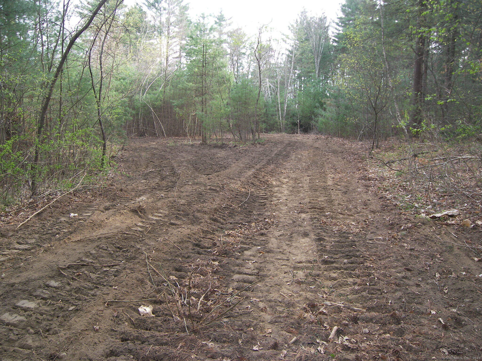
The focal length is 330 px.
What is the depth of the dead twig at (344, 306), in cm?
295.7
